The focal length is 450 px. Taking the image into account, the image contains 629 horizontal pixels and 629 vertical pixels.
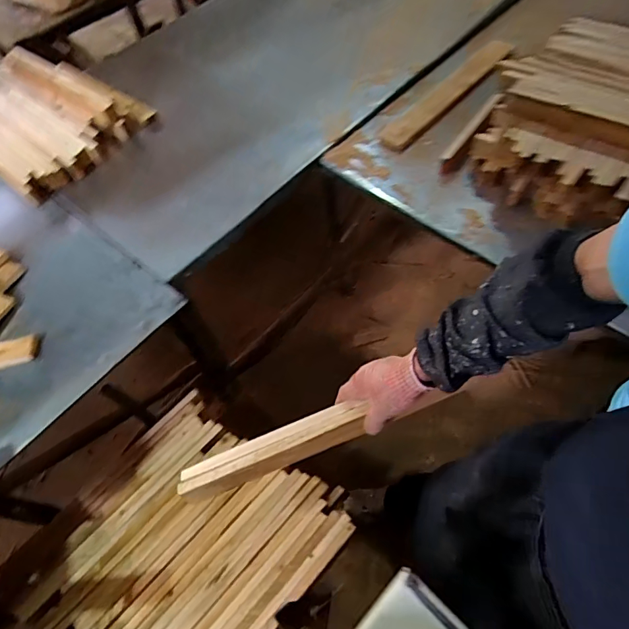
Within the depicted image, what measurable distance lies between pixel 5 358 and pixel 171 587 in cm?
53.1

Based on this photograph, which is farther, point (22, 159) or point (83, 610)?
point (22, 159)

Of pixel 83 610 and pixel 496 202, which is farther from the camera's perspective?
pixel 496 202

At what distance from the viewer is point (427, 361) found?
56.5 cm

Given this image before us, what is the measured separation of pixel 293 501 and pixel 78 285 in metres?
0.659

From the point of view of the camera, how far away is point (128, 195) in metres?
1.399

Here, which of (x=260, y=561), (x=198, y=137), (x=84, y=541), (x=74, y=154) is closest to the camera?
(x=260, y=561)

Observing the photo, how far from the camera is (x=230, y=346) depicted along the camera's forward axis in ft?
4.656

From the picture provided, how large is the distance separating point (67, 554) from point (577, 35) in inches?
63.28

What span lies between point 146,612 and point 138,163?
1149mm

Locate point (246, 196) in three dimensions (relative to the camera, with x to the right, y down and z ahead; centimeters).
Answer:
(-20.3, -35.0, 135.0)

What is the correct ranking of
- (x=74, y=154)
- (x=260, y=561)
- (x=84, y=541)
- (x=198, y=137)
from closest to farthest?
(x=260, y=561), (x=84, y=541), (x=74, y=154), (x=198, y=137)

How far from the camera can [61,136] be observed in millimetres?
1203

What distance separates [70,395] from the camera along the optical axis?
86.4 cm

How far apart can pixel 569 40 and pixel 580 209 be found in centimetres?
44.4

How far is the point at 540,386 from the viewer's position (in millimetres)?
1370

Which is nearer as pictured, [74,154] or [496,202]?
[496,202]

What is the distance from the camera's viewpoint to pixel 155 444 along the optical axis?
1005 mm

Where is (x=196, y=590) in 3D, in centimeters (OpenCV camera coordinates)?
(-20.7, 48.4, 79.7)

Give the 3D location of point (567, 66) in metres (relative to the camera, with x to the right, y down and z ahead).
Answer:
(0.569, -0.557, 1.021)

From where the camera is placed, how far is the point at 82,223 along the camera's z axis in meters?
1.080

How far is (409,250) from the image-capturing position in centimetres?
170.6

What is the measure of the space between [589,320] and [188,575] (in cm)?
76.8
